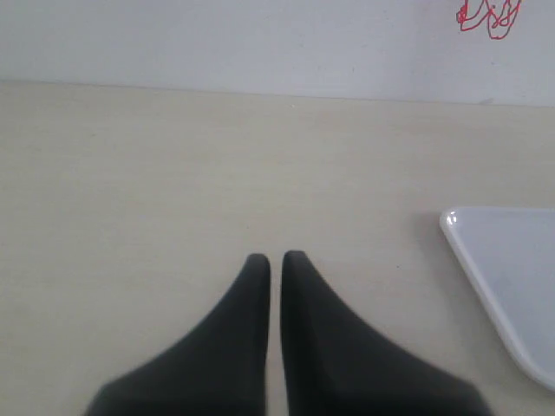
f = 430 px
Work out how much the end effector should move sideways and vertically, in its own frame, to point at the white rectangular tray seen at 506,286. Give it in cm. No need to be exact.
19 centimeters to the right, then 13 centimeters down

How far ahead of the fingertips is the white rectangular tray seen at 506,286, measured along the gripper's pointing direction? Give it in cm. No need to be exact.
21 centimeters

